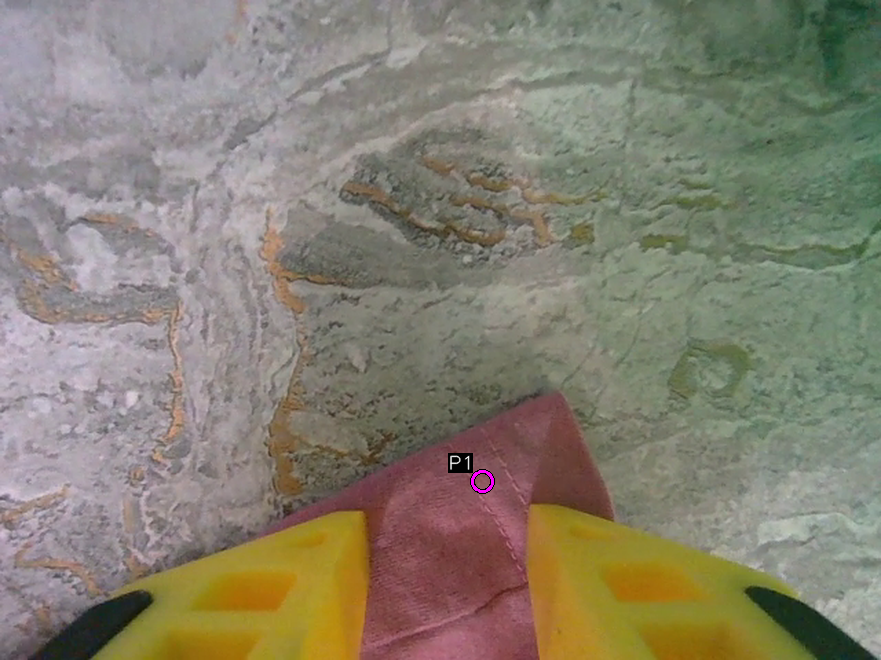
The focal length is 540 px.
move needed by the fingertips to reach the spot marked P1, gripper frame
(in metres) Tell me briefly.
That's 0.006 meters right, 0.009 meters up and 0.003 meters forward.
